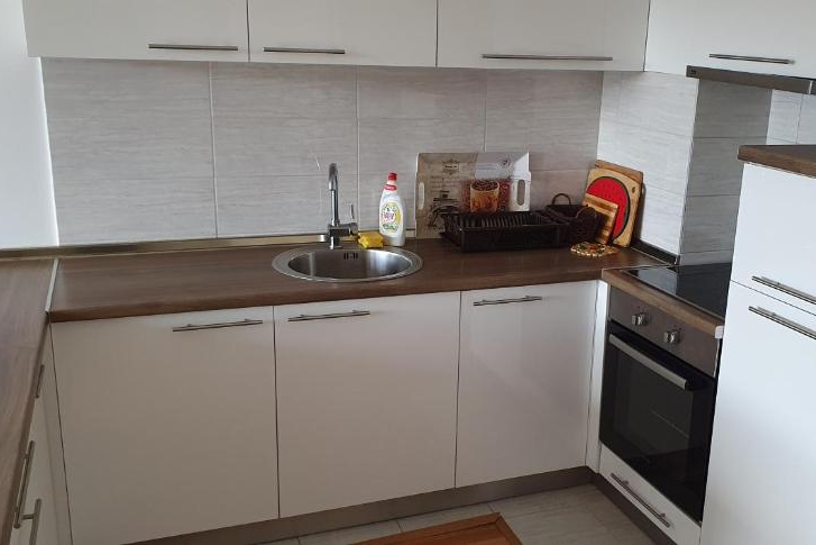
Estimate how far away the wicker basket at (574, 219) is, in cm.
311.7
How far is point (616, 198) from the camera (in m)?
3.125
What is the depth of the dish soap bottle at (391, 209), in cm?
297.3
